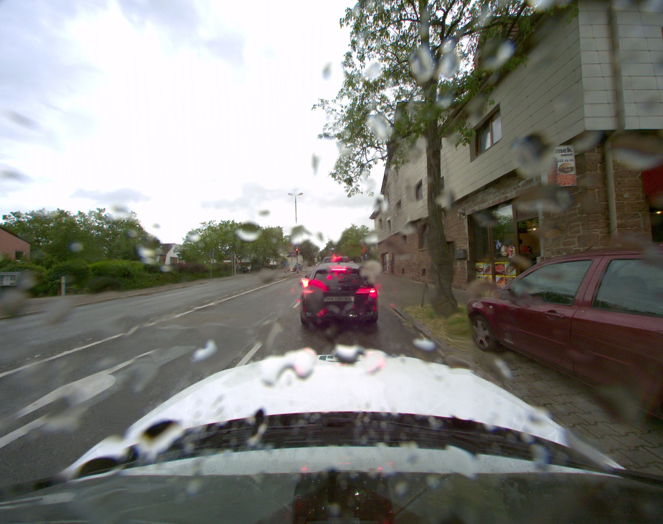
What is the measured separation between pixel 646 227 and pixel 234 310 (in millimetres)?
10733

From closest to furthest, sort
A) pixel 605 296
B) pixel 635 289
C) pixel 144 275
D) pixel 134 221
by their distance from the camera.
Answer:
pixel 635 289 < pixel 605 296 < pixel 144 275 < pixel 134 221

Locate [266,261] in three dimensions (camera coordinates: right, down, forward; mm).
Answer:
(-16807, 345, 59630)

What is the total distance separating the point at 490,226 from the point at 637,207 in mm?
3578

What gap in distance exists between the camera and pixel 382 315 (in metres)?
5.34

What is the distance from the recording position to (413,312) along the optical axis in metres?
6.69

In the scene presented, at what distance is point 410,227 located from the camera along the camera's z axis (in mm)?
16465

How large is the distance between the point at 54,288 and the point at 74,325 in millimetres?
14802

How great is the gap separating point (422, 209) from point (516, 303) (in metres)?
11.3

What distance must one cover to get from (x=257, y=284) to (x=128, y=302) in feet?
23.3

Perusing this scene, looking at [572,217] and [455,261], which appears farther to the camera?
[455,261]

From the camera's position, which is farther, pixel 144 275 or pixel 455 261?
pixel 144 275

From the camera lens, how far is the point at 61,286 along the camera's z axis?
16.4m

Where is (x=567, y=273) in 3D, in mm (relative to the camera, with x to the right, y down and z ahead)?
(2294, 124, 2457)

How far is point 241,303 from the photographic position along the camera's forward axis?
936 cm

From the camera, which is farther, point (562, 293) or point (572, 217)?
point (572, 217)

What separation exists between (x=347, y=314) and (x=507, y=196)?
20.5 ft

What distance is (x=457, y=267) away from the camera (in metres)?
10.5

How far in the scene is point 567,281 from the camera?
262cm

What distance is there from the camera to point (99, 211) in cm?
5110

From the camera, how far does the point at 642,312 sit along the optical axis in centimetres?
195

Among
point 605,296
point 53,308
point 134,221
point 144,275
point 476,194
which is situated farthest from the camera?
point 134,221

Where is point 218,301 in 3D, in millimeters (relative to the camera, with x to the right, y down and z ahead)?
(-4811, 1624, 10114)
